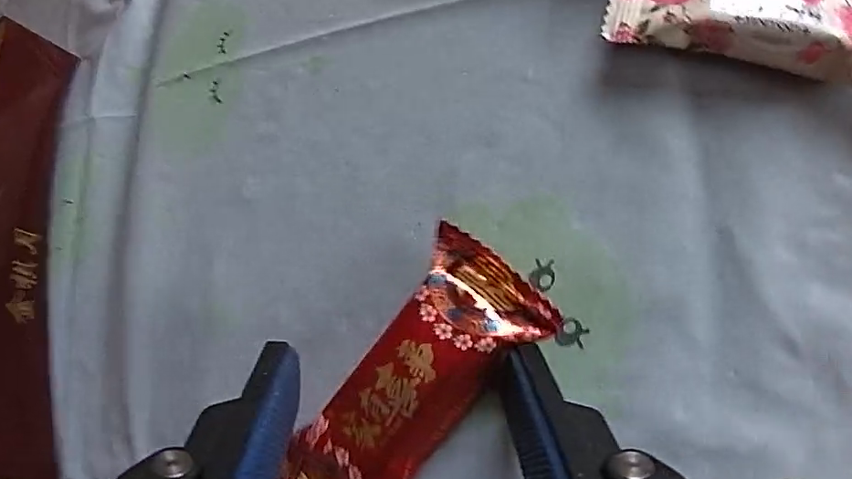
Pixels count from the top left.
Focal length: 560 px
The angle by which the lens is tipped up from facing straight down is 26°.
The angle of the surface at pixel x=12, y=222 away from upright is 1°.
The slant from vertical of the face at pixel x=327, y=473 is 74°.
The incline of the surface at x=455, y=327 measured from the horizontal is 12°.
